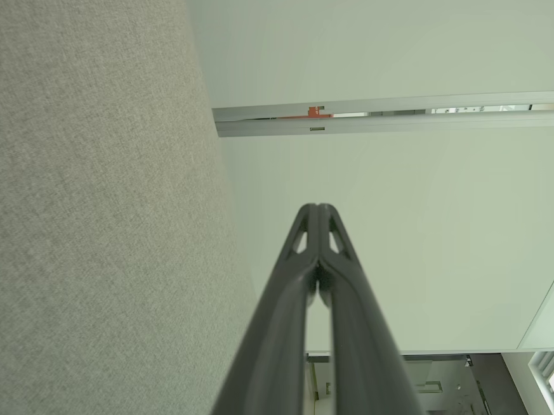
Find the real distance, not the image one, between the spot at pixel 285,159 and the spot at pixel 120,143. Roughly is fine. About 58 centimeters.
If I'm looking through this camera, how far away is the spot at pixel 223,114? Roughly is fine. About 73 centimeters.
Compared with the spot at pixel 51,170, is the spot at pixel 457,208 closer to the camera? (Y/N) N.
